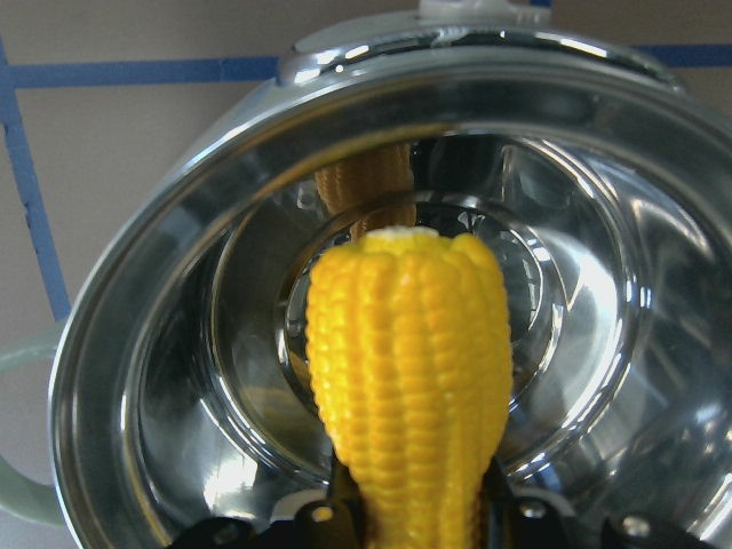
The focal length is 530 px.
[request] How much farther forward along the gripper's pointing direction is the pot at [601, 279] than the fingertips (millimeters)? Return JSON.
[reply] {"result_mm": 78}
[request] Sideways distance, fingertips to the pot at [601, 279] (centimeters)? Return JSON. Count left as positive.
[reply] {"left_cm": -9.0}
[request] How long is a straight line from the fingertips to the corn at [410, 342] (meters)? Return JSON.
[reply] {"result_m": 0.058}
